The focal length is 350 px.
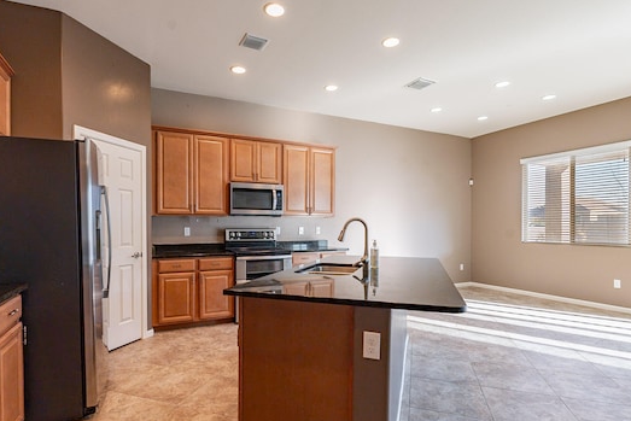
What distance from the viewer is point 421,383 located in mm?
2731

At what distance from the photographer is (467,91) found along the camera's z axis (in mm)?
4650

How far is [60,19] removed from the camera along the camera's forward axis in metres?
2.67

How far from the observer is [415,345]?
11.7 ft

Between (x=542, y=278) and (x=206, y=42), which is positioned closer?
(x=206, y=42)

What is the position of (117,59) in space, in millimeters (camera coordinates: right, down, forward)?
(-1919, -1457, 3278)

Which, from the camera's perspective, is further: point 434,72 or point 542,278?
point 542,278

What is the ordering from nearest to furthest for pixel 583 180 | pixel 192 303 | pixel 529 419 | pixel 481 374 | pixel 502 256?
pixel 529 419 → pixel 481 374 → pixel 192 303 → pixel 583 180 → pixel 502 256

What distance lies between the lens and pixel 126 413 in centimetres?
217

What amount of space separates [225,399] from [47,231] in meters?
1.58

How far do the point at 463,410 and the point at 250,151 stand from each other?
140 inches

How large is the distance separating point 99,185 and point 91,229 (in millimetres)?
363

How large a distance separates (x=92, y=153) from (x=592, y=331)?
17.3ft

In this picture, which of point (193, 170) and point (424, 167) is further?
point (424, 167)

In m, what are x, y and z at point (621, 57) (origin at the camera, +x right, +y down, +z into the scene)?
(3.09, -1.55, 3.76)

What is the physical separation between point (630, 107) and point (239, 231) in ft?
18.0

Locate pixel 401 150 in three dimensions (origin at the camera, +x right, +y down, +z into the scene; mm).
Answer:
(1522, -1083, 6399)

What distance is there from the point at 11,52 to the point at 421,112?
5.04m

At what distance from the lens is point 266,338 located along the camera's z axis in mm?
1723

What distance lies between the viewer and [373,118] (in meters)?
5.95

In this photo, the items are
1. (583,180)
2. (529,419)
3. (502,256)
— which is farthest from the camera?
(502,256)

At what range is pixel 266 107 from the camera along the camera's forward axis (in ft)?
16.7

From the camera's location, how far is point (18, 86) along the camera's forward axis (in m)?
2.56
